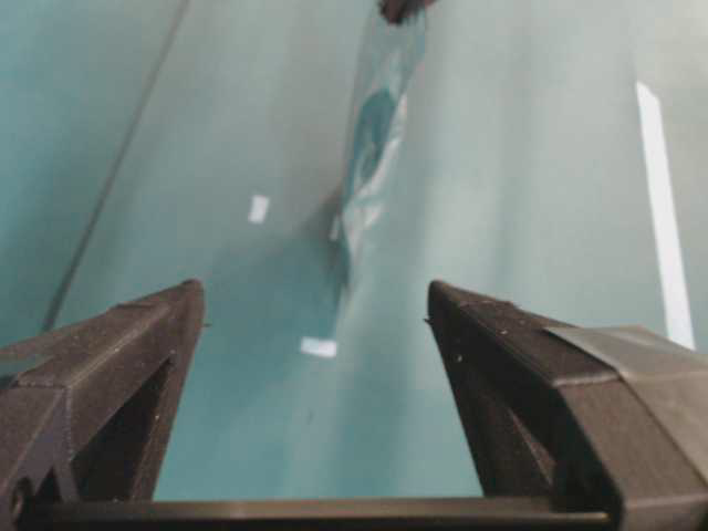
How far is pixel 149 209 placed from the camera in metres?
0.397

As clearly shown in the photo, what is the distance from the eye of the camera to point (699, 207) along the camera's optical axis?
48.5 cm

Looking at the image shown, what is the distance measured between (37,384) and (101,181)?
337 millimetres

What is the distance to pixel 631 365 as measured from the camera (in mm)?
92

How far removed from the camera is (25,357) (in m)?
0.097

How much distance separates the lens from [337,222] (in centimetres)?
41.7

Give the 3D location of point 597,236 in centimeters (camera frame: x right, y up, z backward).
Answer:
(16.5, 1.6, -45.1)

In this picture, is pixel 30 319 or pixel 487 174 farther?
pixel 487 174

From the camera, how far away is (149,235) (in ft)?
1.272

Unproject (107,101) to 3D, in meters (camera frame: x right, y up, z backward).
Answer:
(-0.146, 0.100, -0.439)

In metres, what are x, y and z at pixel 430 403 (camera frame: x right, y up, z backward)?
(0.046, -0.073, -0.363)

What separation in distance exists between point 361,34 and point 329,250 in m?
0.198

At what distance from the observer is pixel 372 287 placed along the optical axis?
39.7cm

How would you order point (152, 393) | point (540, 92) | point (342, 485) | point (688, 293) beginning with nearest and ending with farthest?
point (152, 393) < point (342, 485) < point (688, 293) < point (540, 92)

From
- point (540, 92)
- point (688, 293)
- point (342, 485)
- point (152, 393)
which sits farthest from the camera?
point (540, 92)

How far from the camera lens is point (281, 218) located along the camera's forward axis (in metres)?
0.410

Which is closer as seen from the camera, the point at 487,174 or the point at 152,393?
the point at 152,393

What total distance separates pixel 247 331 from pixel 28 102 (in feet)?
0.669

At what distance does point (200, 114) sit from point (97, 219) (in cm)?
10.1

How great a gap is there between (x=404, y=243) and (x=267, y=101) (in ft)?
0.443

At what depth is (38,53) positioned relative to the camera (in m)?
0.452

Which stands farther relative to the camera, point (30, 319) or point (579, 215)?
point (579, 215)

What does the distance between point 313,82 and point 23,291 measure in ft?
0.766
